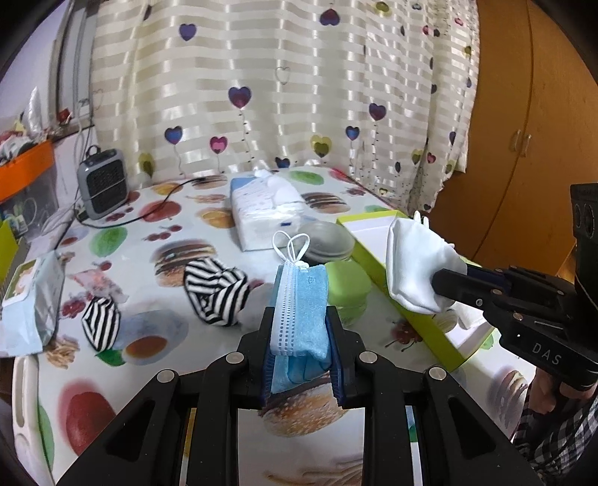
Q: What is the direct line distance between pixel x=437, y=158 and pixel x=390, y=186? I need it in cm. Leave out the unit.
A: 26.3
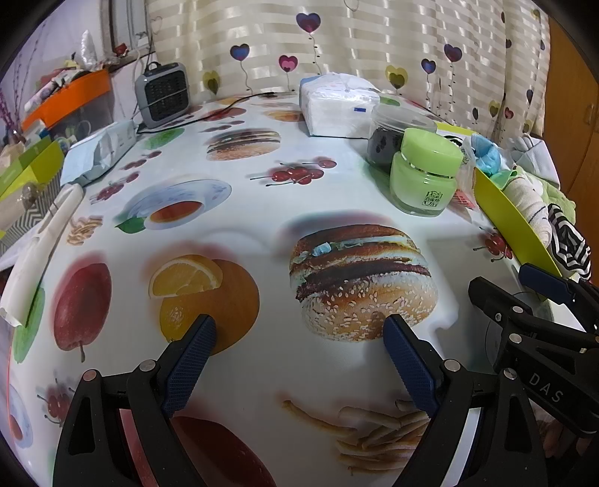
Q: What is the direct line distance between pixel x=211, y=223 and pixel x=441, y=197? I need it in cm. Leave out the unit.
A: 17.9
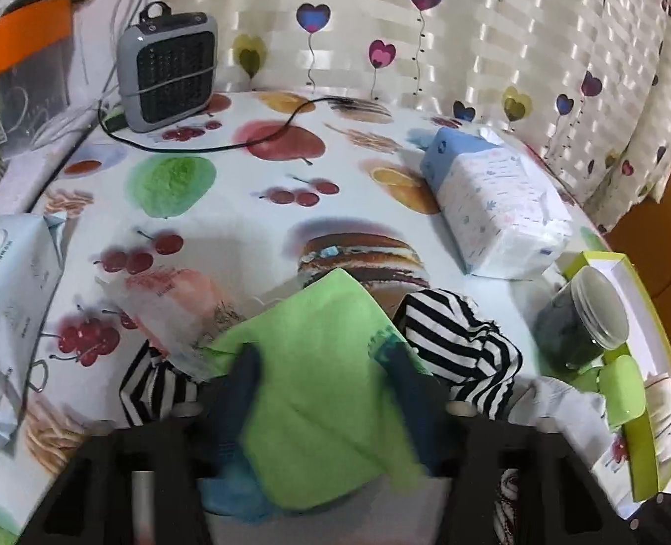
Q: What is the direct line distance between pixel x=437, y=236 and pixel x=338, y=139? I need it in cm. Leave out the unit.
A: 16.2
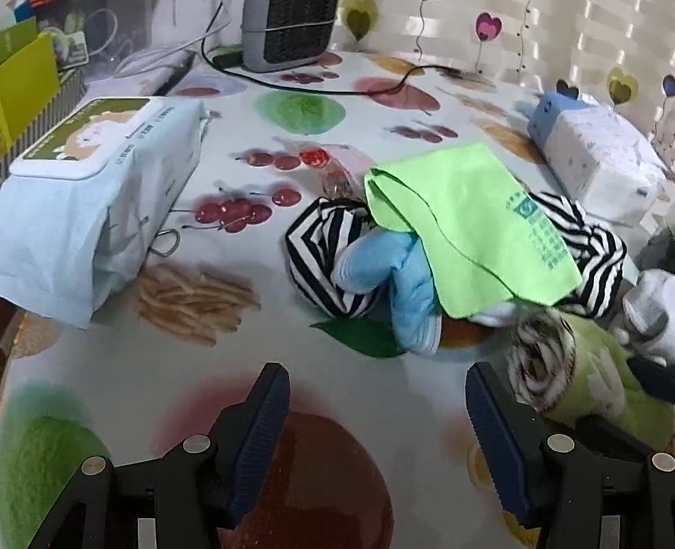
Q: What is the direct line distance between pixel x=264, y=27 and pixel x=346, y=209? I need it in cm. Leave out the unit.
A: 27.7
